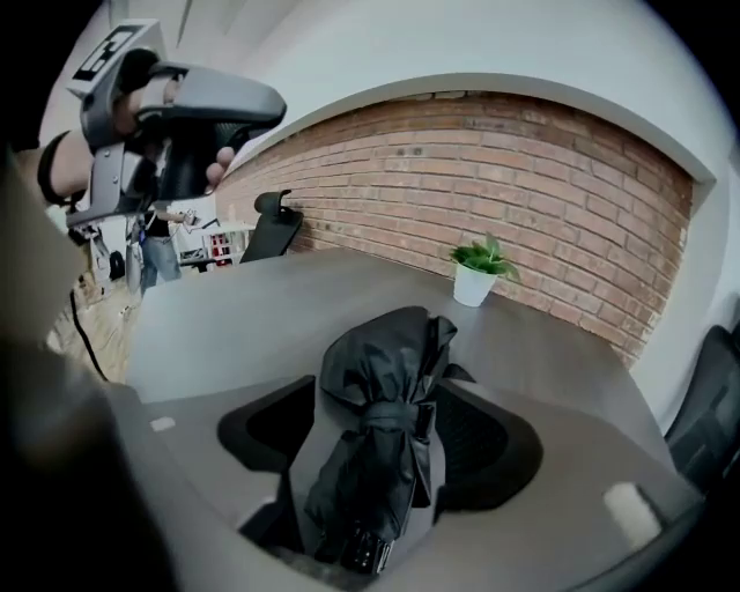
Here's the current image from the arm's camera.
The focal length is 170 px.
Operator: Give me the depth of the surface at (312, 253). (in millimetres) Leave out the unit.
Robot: 676
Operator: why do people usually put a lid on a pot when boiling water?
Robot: to heat it faster
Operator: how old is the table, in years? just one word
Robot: unknown
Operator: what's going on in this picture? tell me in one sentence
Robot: a gripper is over a grey table with a black bundled item that looks like a folded umbrella and a small plant in a white pot, with a brick wall behind and a hand holding another gripper device at the upper left.
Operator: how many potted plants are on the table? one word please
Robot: one
